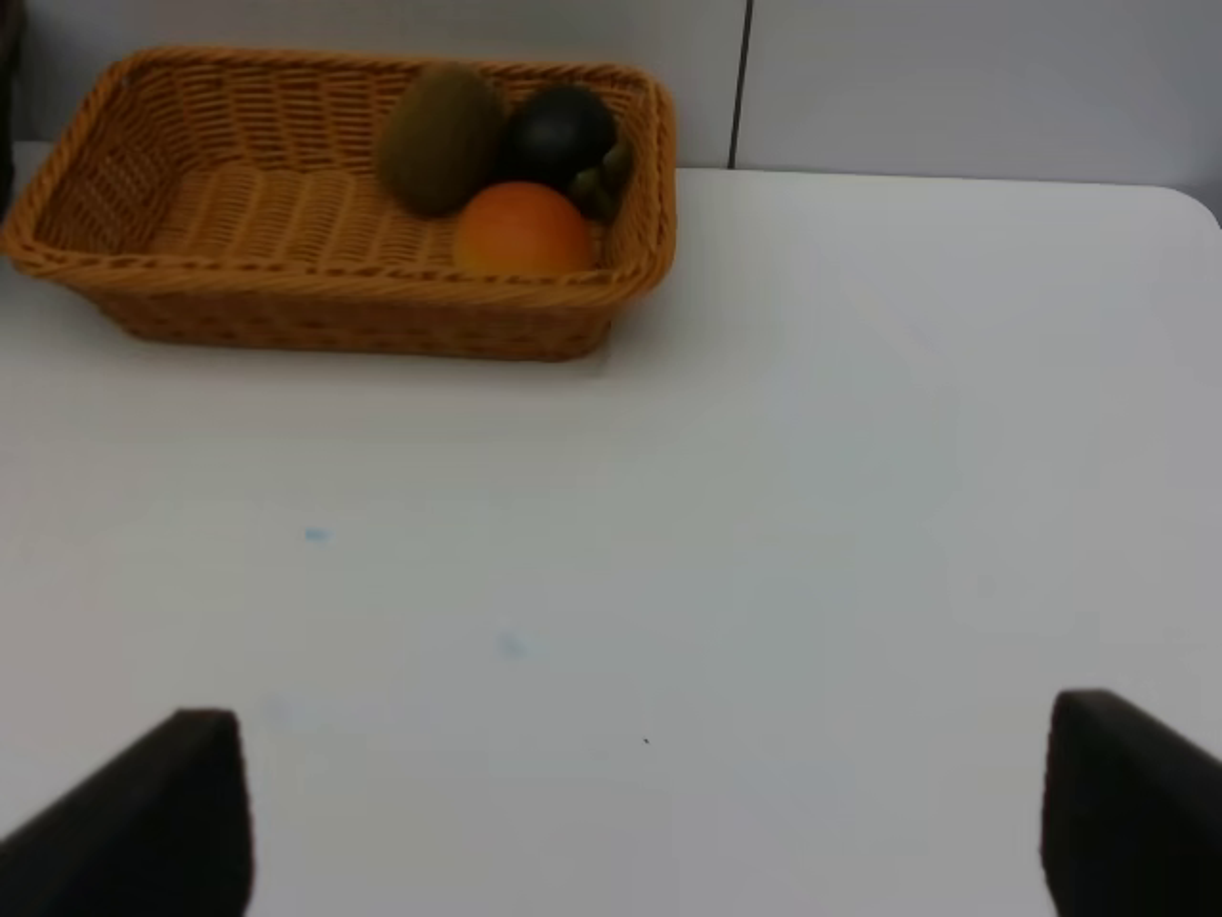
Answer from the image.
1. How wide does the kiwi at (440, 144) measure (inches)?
2.6 inches
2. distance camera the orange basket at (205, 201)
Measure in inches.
27.6 inches
